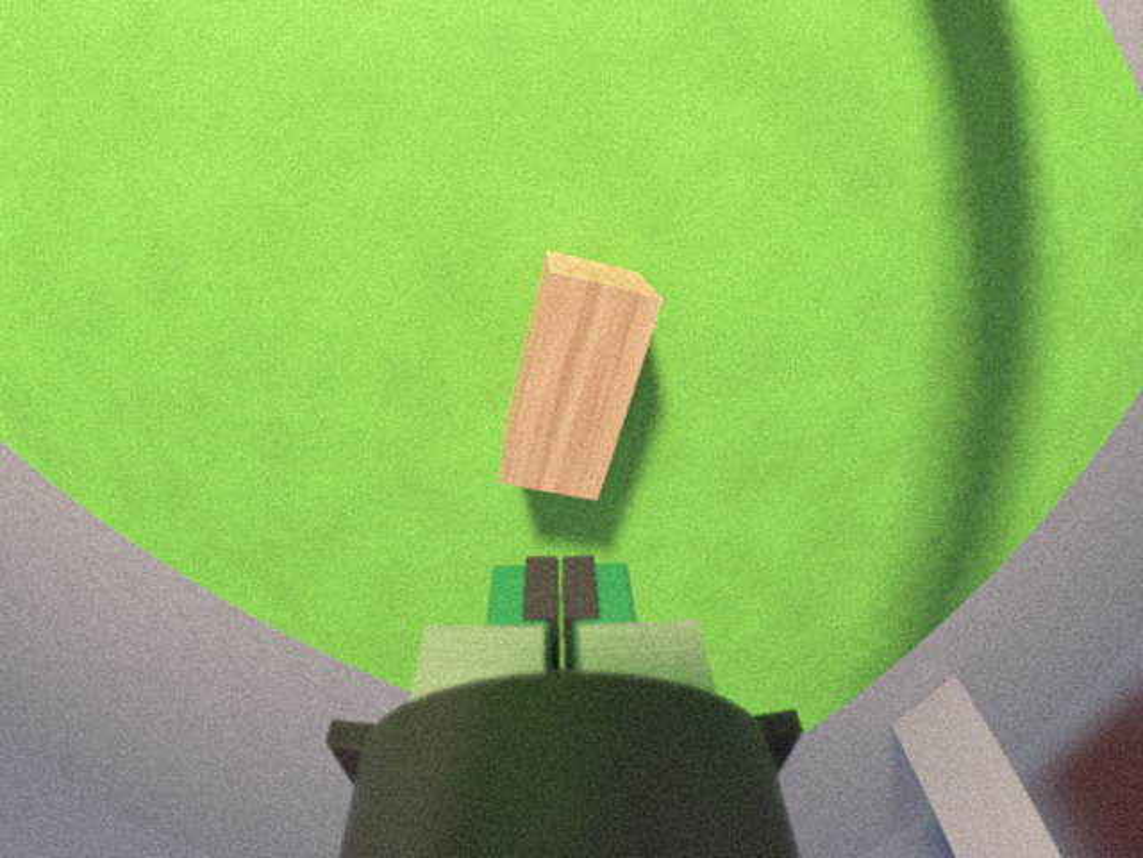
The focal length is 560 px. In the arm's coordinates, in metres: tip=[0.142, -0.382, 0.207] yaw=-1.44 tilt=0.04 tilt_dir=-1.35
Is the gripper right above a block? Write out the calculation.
Block: pixel (575, 374)
Where the gripper would land: (546, 398)
Gap right in the image ≈ 0.012 m
Gap up in the image ≈ 0.010 m
Image right, in the arm's axes = (cos(yaw), sin(yaw)) = (cos(-1.44), sin(-1.44)) = (0.130, -0.991)
Image up, in the arm's axes = (-sin(yaw), cos(yaw)) = (0.991, 0.130)
Move = gap right × image right + gap up × image up = 0.012 × (0.130, -0.991) + 0.010 × (0.991, 0.130) = (0.011, -0.011) m
New position = tip + move = (0.142, -0.382) + (0.011, -0.011) = (0.153, -0.393) m
Distance to move = √(0.011² + (-0.011)²) = 0.016 m
Lined up (within 0.02 m)? 0.016 < 0.02, so yes
